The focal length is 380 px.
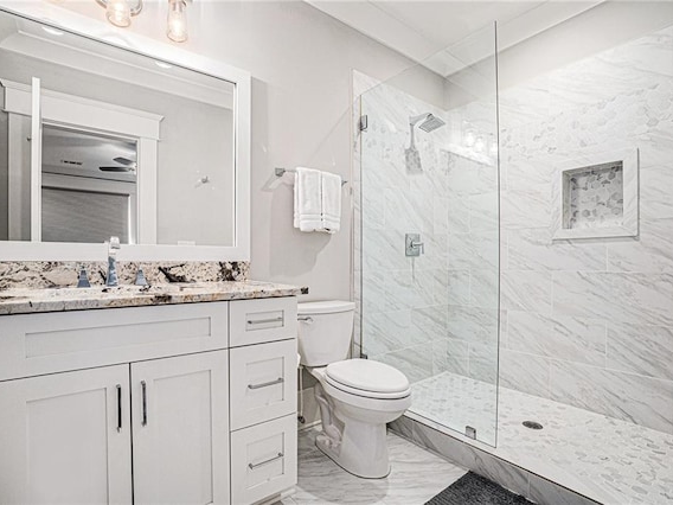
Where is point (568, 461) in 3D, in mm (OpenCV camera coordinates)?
(1038, 938, 1730)

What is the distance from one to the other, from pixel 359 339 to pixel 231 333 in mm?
1269

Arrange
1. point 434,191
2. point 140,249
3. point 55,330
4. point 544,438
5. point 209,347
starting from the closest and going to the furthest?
point 55,330 → point 209,347 → point 140,249 → point 544,438 → point 434,191

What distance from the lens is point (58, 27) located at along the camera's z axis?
148cm

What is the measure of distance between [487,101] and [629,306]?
1414 millimetres

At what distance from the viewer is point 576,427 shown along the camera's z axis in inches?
83.7

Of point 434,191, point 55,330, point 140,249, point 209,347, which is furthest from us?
point 434,191

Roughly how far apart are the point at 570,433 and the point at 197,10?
9.42 feet

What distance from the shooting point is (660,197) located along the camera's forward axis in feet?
6.88

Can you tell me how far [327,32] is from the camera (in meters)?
2.35

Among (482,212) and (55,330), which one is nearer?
(55,330)

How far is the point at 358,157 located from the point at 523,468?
1.88 meters

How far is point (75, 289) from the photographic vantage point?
1.35m

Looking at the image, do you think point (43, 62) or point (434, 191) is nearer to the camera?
point (43, 62)

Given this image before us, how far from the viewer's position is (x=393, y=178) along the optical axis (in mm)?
2502

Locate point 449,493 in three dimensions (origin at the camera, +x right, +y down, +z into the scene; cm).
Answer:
(49, 104, 165)

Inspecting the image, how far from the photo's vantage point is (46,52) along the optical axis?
1.47 meters

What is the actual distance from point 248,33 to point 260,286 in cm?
137

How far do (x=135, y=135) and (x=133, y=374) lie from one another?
1.07 meters

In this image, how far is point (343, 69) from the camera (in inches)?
96.0

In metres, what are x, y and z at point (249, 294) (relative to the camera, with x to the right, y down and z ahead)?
(-0.32, 0.15, 1.39)

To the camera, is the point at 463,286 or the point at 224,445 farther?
the point at 463,286

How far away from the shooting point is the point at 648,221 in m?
2.13
